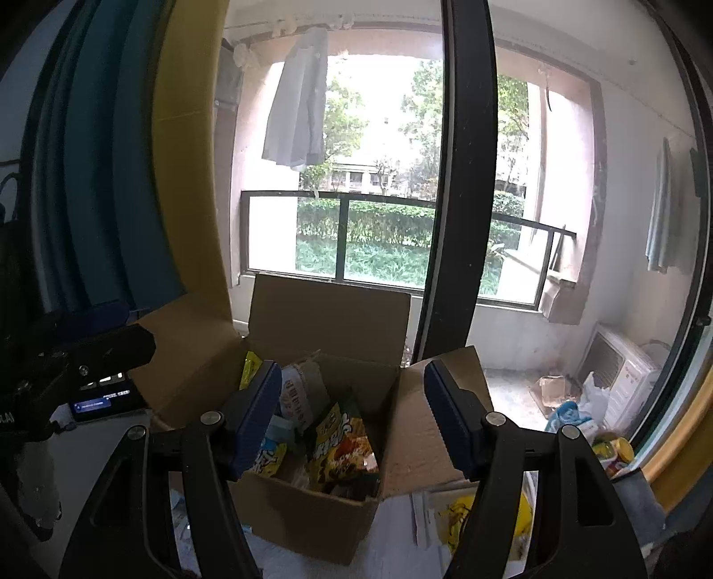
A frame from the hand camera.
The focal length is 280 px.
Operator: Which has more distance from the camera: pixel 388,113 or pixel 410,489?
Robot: pixel 388,113
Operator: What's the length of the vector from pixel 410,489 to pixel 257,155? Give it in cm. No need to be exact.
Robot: 191
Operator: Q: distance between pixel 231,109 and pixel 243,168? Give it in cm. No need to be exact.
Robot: 52
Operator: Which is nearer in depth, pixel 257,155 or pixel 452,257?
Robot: pixel 452,257
